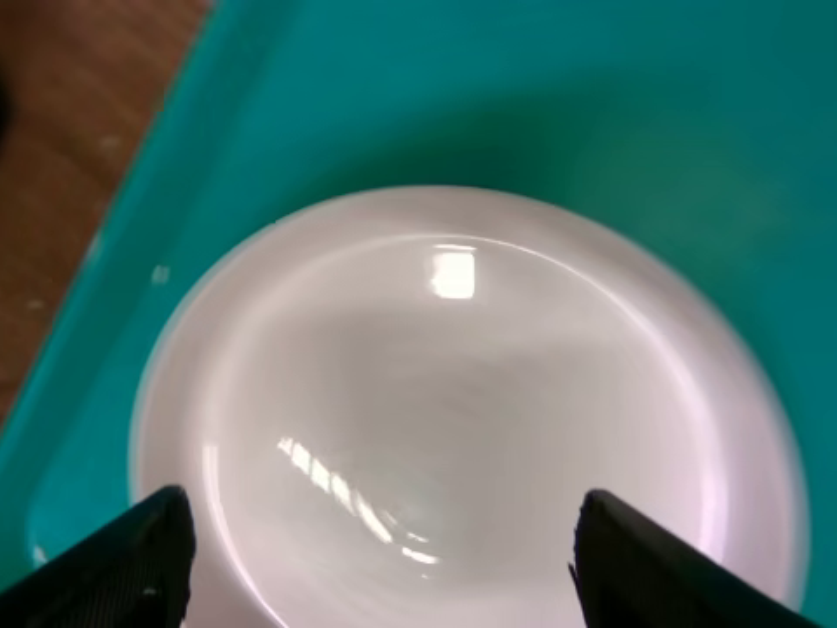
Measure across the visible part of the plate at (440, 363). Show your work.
True size ≈ 19.7 cm
Edges: (136, 408), (776, 404)
Size in the image = √((776 − 136)² + (408 − 404)²) = 640 px
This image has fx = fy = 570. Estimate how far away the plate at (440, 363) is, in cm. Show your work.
Distance = focal length × true size / size in the image = 570 × 19.7 / 640 = 17.5 cm
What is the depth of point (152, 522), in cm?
8.0
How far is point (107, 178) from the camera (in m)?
0.190
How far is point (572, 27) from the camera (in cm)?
15.0
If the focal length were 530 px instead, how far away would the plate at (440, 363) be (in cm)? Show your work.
Distance = focal length × true size / size in the image = 530 × 19.7 / 640 = 16.3 cm
